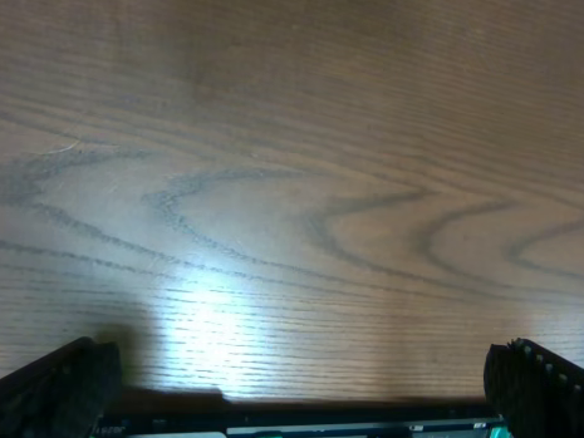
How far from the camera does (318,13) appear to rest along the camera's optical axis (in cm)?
27.6

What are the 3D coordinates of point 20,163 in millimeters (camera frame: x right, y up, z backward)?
(-172, 35, -262)

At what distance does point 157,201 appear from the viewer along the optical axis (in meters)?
0.287

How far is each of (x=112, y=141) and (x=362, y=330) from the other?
245mm

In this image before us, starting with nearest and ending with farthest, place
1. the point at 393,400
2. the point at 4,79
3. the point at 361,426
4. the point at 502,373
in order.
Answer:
the point at 502,373
the point at 4,79
the point at 361,426
the point at 393,400

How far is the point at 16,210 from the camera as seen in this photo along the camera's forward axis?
0.269m

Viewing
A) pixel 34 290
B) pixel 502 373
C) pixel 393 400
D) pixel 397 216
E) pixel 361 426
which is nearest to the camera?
pixel 502 373

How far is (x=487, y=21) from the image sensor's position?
0.303 m

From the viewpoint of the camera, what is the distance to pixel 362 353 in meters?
0.357

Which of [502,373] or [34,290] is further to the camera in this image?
[34,290]

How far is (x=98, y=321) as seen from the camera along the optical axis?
0.984ft

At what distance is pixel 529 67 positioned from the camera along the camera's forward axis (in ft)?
1.050

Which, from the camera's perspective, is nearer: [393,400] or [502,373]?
[502,373]

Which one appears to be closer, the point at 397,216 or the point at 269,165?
the point at 269,165

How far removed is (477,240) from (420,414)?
172 mm

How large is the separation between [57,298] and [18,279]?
0.027m

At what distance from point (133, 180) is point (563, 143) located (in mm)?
353

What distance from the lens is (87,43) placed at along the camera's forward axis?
0.829 ft

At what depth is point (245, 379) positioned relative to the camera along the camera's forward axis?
1.112 feet

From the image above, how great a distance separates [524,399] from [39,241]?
292mm

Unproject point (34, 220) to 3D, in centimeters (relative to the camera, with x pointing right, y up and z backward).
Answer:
(-16.9, -0.1, -27.3)

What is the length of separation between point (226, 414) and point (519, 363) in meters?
0.301

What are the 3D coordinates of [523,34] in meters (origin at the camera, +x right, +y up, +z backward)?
(0.182, 0.145, -0.312)
